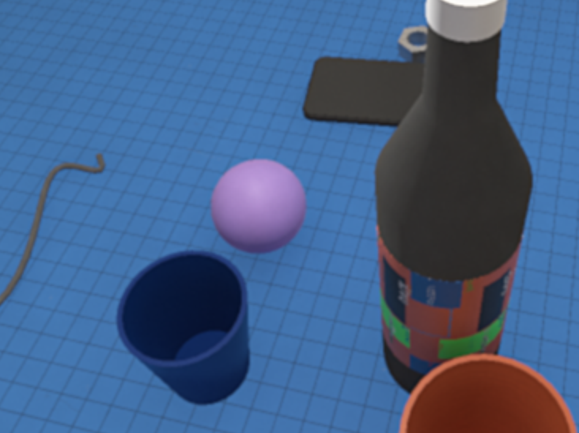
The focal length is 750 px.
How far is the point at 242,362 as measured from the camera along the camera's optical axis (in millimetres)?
487

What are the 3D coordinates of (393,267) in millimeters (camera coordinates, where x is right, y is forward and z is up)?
(53, 382, -26)

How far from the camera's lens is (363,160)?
60.4cm

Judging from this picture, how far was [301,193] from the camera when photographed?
21.07 inches

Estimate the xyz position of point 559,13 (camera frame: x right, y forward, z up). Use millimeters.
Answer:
(257, 680, 193)

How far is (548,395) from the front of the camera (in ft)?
1.276

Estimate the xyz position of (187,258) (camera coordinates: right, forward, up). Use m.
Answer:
(-0.060, 0.477, -0.024)

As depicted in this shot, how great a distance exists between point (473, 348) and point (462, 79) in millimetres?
194

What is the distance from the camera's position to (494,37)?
27.0 centimetres

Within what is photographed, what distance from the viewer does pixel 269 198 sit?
51.7 cm

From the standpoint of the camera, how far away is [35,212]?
1.995 ft

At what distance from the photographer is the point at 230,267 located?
465 millimetres

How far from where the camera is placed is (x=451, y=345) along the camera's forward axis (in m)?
0.417
